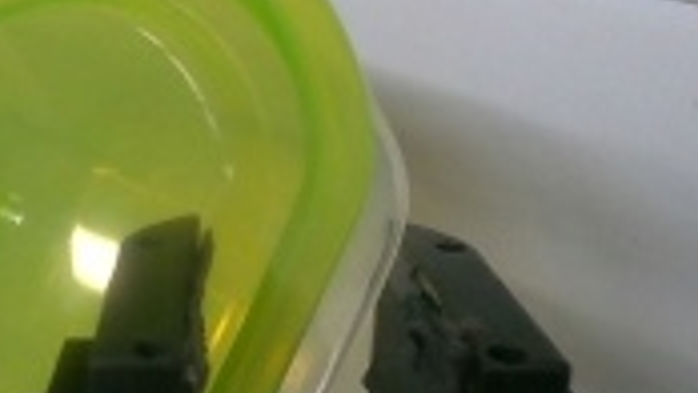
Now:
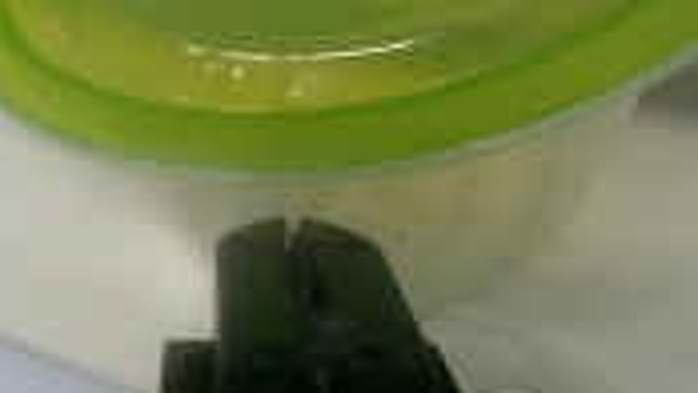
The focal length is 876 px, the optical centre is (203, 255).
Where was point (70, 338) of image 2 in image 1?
out of view
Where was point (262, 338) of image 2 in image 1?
on the gripper
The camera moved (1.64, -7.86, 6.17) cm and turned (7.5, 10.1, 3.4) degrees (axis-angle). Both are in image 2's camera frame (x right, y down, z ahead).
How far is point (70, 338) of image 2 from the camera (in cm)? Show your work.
Same point in image 1: out of view, so can't triangulate
Depth: about 15.6 cm
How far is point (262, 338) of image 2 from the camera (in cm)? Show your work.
Same point in image 1: it moves with the camera, so can't triangulate
Depth: about 8.3 cm
